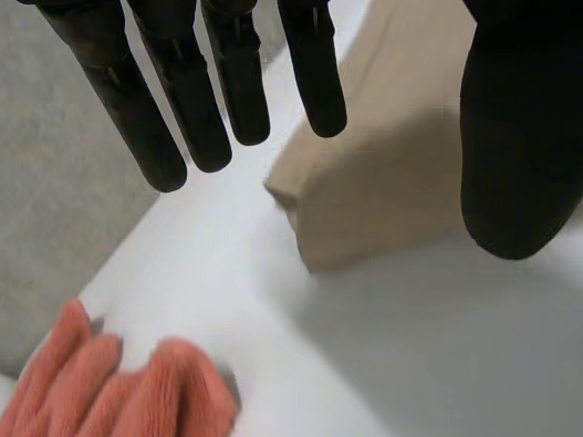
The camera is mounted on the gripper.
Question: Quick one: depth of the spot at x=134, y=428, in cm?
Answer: 20

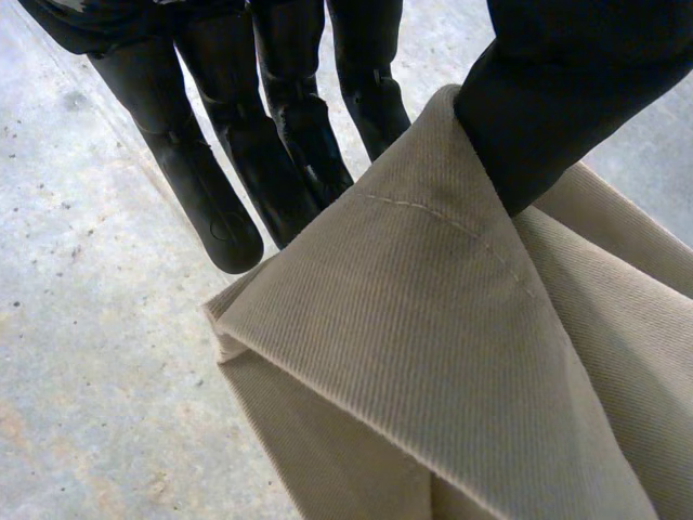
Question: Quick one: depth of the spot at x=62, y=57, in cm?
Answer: 80

